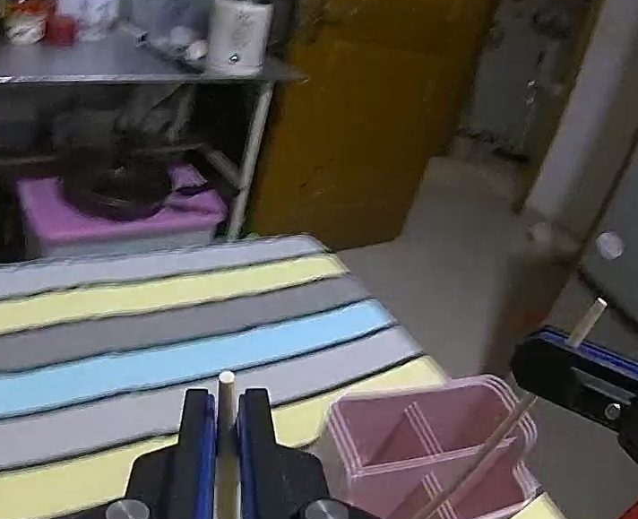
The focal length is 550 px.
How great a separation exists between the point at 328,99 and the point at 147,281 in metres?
1.207

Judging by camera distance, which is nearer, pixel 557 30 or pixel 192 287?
pixel 192 287

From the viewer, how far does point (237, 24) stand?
122.7 cm

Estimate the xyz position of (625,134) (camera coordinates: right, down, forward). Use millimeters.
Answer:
(1648, -646, 2539)

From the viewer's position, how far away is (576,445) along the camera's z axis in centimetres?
126.3

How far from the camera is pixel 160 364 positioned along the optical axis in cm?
49.9

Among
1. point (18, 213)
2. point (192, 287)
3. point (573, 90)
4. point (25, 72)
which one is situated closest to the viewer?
point (192, 287)

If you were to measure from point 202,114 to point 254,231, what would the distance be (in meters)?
0.420

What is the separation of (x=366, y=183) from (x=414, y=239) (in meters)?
0.522

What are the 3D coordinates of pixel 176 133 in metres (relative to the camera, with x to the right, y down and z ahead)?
(-0.434, -0.395, 1.640)

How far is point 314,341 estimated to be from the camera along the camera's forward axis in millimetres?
594

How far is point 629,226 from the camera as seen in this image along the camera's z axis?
104.9 centimetres

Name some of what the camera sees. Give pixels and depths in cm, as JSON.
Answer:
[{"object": "pink holder", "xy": [434, 458], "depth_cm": 34.5}]

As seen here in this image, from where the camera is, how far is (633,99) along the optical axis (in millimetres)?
2459

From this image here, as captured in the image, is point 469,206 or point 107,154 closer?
point 107,154

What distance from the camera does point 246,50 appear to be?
50.14 inches

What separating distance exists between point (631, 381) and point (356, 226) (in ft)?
6.533

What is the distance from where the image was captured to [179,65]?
125.5cm
